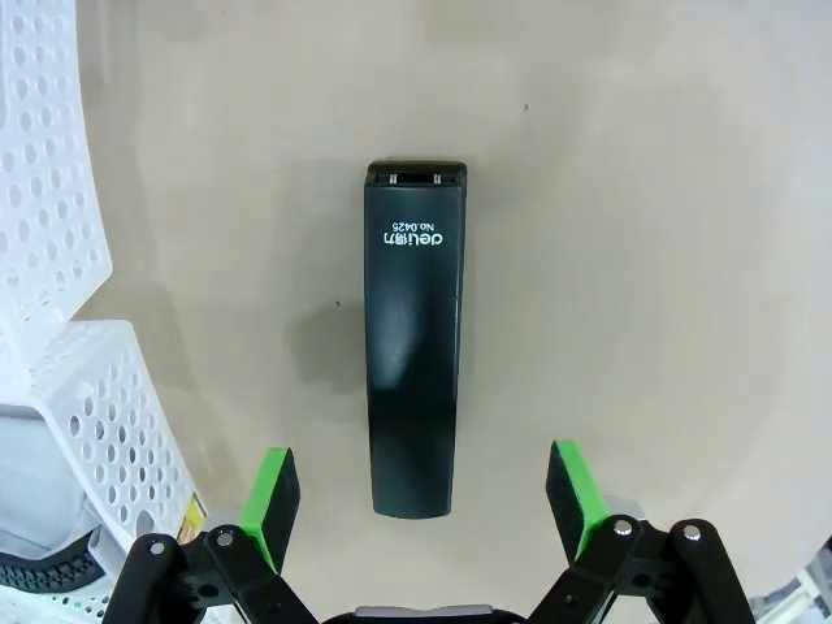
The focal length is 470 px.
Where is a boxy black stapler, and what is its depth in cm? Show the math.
Location: (414, 200)
Edge pixels: (365, 339), (459, 339)
Size in pixels = 459 - 365 = 94 px
Real size: about 2.7 cm
Distance from the camera = focal length * real size / size in pixels = 470 * 2.7 / 94 = 13.5 cm
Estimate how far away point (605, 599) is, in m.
0.08
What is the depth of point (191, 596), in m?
0.09
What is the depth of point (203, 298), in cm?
17.9
